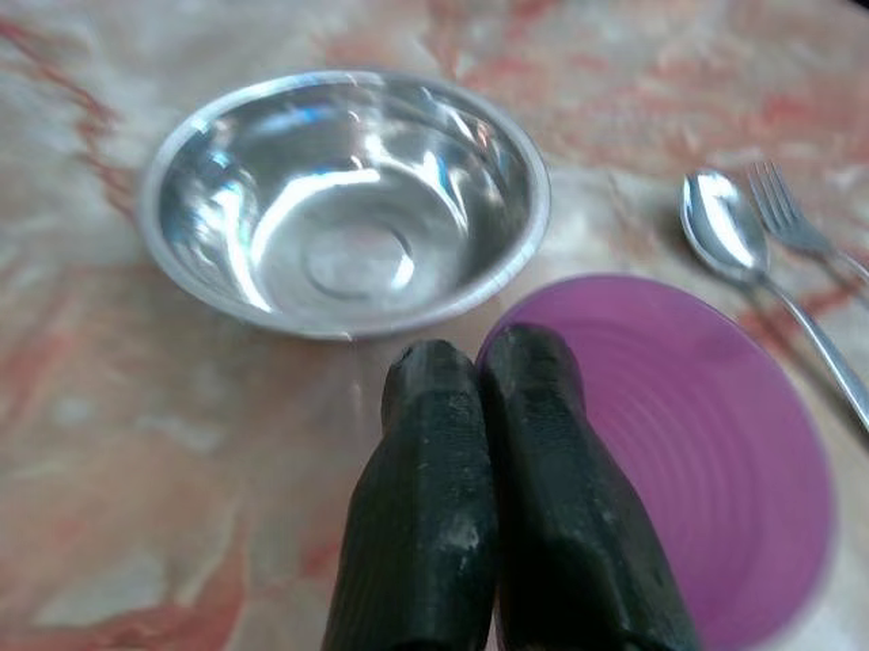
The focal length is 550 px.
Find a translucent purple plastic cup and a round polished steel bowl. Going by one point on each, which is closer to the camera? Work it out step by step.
Translucent purple plastic cup: pixel (679, 448), depth ≈ 13.6 cm
Round polished steel bowl: pixel (346, 197), depth ≈ 24.8 cm
Comparison: 13.6 < 24.8
Answer: translucent purple plastic cup
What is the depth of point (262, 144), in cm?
23.2
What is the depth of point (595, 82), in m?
0.341
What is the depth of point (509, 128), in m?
0.222
